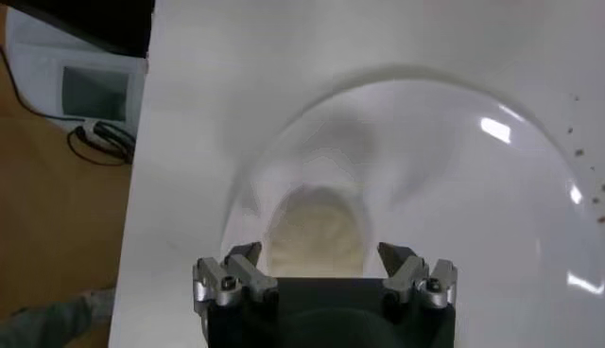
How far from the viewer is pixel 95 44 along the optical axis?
0.742 meters

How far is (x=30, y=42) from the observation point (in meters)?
0.781

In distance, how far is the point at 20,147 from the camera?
94.7 cm

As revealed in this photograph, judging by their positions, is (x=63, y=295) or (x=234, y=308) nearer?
(x=234, y=308)

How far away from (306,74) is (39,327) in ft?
2.932

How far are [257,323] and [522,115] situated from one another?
293 mm

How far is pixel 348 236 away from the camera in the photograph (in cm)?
27.4

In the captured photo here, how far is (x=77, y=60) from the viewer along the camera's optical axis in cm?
77.5

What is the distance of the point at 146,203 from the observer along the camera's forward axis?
0.280 meters

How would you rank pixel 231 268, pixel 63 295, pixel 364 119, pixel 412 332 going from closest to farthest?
pixel 412 332 < pixel 231 268 < pixel 364 119 < pixel 63 295

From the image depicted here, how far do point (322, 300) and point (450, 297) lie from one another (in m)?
0.064

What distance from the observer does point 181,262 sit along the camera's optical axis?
27.7 cm

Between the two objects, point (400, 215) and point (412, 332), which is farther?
point (400, 215)

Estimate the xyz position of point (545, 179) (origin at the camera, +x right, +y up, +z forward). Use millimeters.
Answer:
(209, -3, 268)

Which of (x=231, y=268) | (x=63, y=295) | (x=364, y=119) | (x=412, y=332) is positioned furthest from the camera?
(x=63, y=295)

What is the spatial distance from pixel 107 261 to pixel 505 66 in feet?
3.597

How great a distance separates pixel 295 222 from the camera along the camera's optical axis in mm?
270

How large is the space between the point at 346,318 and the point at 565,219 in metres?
0.251

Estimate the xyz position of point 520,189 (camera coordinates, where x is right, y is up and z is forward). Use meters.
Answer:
(0.190, -0.013, 0.273)

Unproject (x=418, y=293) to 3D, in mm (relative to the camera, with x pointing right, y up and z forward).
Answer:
(57, -60, 156)

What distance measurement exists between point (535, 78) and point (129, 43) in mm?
823

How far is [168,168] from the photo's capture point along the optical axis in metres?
0.281

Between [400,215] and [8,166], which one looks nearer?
[400,215]
